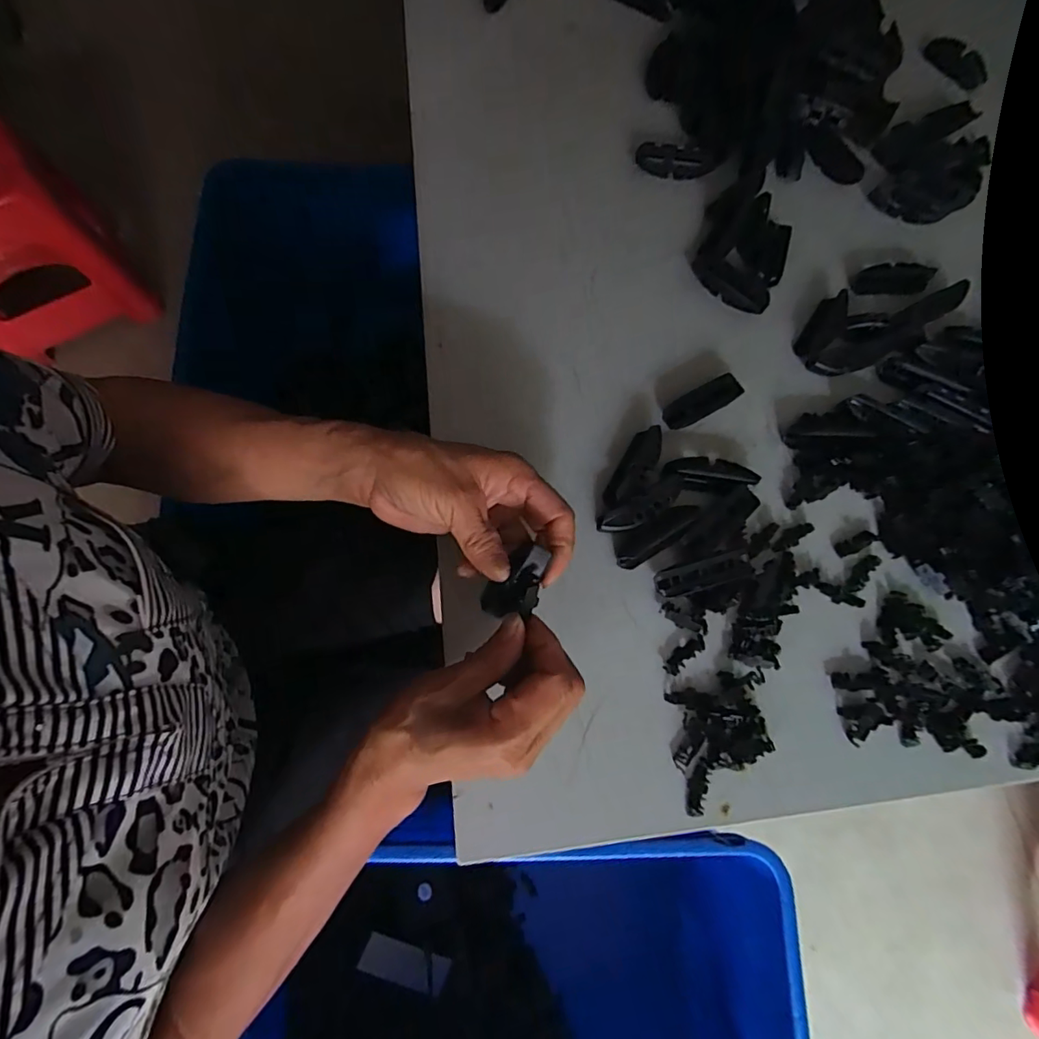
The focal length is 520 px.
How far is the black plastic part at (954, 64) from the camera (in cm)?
54.1
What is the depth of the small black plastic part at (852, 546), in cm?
39.5
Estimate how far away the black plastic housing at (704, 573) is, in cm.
36.9
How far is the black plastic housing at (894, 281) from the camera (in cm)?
46.2
